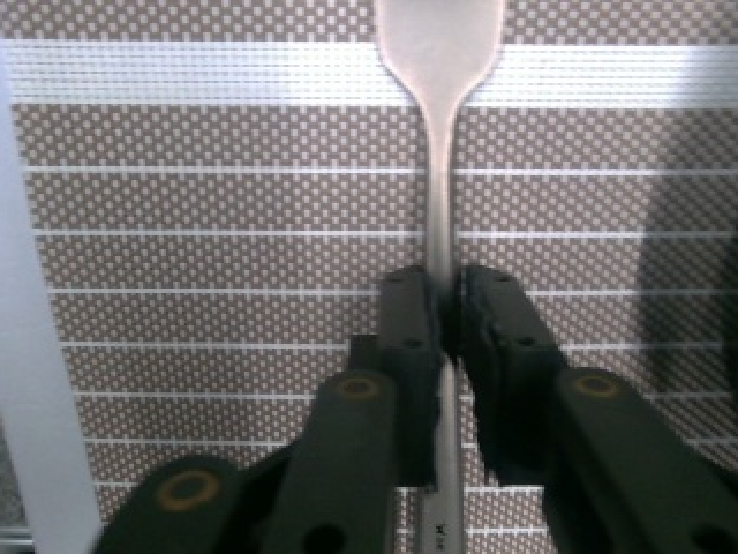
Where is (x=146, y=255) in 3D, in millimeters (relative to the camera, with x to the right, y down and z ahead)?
(-47, -5, 109)

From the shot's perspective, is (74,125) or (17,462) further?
(17,462)

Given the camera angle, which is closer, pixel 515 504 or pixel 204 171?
pixel 204 171

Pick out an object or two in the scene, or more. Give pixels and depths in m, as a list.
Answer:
- fork [439,174]: 0.096 m
- striped placemat [199,231]: 0.106 m

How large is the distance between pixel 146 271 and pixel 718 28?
0.123m

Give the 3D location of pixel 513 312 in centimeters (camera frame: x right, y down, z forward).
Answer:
(2.3, 0.6, 7.8)

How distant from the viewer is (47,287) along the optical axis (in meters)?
0.113

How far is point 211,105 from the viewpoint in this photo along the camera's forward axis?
0.097 metres

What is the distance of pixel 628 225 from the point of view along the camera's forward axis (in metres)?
0.101

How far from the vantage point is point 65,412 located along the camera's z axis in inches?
4.87

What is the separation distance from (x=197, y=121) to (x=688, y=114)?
0.313 feet

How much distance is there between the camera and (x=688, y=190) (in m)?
0.098

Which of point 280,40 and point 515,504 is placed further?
point 515,504

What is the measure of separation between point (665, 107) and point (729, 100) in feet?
0.041

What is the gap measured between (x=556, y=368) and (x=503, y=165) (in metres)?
0.045

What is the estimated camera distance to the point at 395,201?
4.01 inches

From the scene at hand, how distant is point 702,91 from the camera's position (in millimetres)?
92

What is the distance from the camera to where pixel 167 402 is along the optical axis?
0.121m
